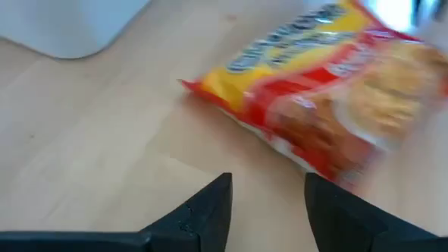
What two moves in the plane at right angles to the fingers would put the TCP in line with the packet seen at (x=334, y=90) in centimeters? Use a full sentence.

To face the packet seen at (x=334, y=90) head-on, the hand should translate 3.6 centimeters to the right and 3.5 centimeters up.

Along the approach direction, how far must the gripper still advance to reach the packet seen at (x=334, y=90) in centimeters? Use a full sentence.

The axial distance from the jaws to the packet seen at (x=334, y=90) is 3.3 centimeters.

